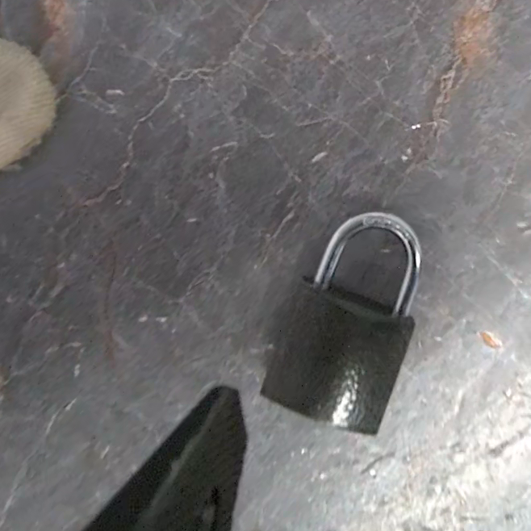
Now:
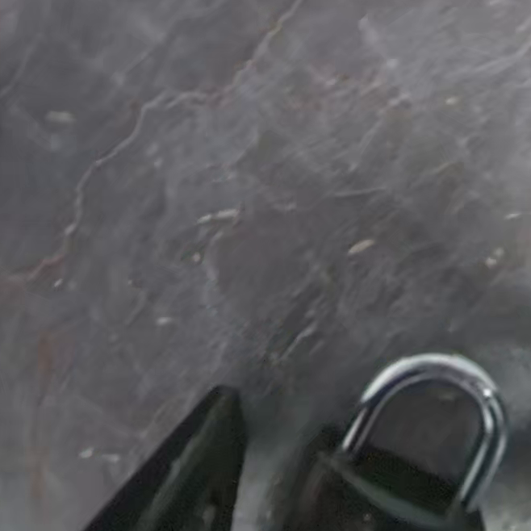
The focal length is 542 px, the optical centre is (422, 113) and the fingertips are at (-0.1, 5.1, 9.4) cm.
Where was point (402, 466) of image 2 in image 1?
[358, 296]
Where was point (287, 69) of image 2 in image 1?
[262, 48]
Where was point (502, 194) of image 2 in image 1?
[407, 113]
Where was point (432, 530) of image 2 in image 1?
[383, 322]
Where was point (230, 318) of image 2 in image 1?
[236, 213]
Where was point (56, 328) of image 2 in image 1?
[119, 233]
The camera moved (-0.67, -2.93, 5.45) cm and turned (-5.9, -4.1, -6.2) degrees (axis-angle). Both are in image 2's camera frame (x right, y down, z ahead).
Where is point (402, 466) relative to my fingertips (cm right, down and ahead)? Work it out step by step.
Match in image 1: (358, 296)
Lens distortion: small
Corrected for the turn = (358, 296) rotated by (5.9, 4.1, 6.2) degrees = (383, 229)
Shift in y = 229 − 466 = -237 px
Pixels from centre = 229 − 113 = 116 px
Depth = (focal length × move down − pixels from centre × move ahead) ÷ shift = (542 × (-2.93) − 116 × 5.45) ÷ (-237) = (-1588.06 − 632.2) ÷ (-237) = -2220.26 ÷ (-237) = 9.4 cm
Right of the camera ≈ -0.4 cm
Down from the camera ≈ 5.7 cm
Offset = (right, down, depth) − fingertips = (-0.4, 5.7, 9.4) − (-0.1, 5.1, 9.4) = (-0.3, 0.6, 0.0) cm
Between the fingers? yes
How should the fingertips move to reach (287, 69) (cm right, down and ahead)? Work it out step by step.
Match in image 1: (262, 48)
Lens distortion: small
Corrected for the turn = (262, 48) rotated by (5.9, 4.1, 6.2) degrees = (312, -23)
Shift in y = -23 − 69 = -92 px
Pixels from centre = -23 − 113 = -136 px
Depth = (focal length × move down − pixels from centre × move ahead) ÷ shift = (542 × (-2.93) − (-136) × 5.45) ÷ (-92) = (-1588.06 − (-741.2)) ÷ (-92) = -846.86 ÷ (-92) = 9.2 cm
Right of the camera = (x − centre x) × depth ÷ focal length = (287 − 422) × 9.2 ÷ 542 = -2.3 cm
Down from the camera = (y − centre y) × depth ÷ focal length = (69 − 113) × 9.2 ÷ 542 = -0.7 cm
Offset = (right, down, depth) − fingertips = (-2.3, -0.7, 9.2) − (-0.1, 5.1, 9.4) = (-2.2, -5.8, -0.2) cm
Between the fingers? no
